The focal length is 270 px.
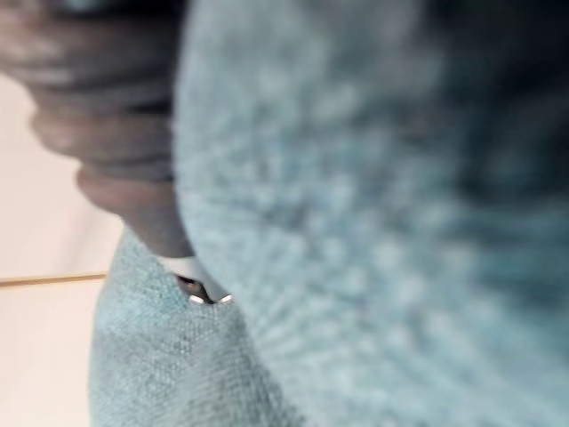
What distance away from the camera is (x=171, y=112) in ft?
0.214

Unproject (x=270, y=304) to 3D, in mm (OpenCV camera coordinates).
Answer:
(-2, 22, 74)

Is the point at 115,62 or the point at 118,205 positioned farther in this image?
the point at 118,205

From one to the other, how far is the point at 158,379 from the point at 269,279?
6.6 centimetres

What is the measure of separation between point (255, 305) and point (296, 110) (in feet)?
0.177

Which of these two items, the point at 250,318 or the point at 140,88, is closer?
the point at 140,88

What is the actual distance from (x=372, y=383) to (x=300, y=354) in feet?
0.062

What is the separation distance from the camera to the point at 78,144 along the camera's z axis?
67 millimetres

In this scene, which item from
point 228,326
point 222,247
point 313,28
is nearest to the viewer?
point 313,28

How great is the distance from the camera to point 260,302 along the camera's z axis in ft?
0.252

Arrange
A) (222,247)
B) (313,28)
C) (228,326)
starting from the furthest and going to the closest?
(228,326), (222,247), (313,28)

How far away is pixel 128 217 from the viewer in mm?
85

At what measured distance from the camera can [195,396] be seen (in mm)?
95

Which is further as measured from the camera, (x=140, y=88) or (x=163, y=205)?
(x=163, y=205)

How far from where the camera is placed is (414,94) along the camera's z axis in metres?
0.044

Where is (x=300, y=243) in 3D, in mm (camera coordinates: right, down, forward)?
(5, 5, 63)

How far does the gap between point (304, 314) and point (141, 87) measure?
64 mm

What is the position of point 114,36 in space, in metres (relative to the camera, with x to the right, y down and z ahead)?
(-0.033, -0.038, 0.053)

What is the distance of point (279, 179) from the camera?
61mm

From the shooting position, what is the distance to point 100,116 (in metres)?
0.064

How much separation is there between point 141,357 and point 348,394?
0.251 feet

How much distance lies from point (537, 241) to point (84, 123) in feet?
0.302

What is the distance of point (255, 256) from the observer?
2.88 inches
